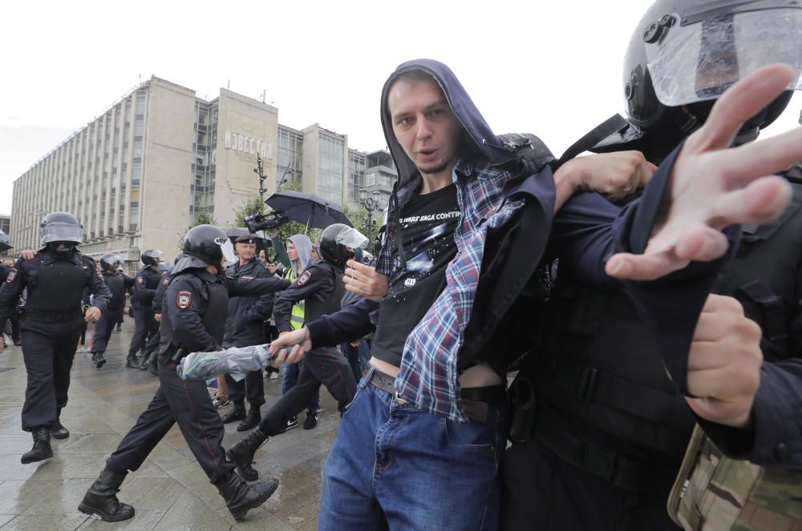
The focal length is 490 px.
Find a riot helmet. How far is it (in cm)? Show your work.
Pixel: (340, 243)
Edge pixels: (321, 257), (358, 231)
Apparent size = √((358 − 321)² + (257 − 231)²) = 45 px
Physical size ≈ 34.1 cm
Distance = focal length × physical size / apparent size = 490 × 34.1 / 45 = 371.3 cm
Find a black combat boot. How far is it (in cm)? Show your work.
Pixel: (244, 494)
Edge pixels: (220, 495), (275, 491)
Apparent size = √((275 − 220)² + (495 − 491)²) = 55 px
Physical size ≈ 27.4 cm
Distance = focal length × physical size / apparent size = 490 × 27.4 / 55 = 244.1 cm
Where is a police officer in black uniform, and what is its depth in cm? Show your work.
Pixel: (180, 396)
Edge pixels: (131, 516), (218, 227)
Apparent size = √((218 − 131)² + (516 − 227)²) = 302 px
Physical size ≈ 160.5 cm
Distance = focal length × physical size / apparent size = 490 × 160.5 / 302 = 260.4 cm
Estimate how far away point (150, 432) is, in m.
2.574
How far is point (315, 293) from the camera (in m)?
3.597
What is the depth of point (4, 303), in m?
3.509
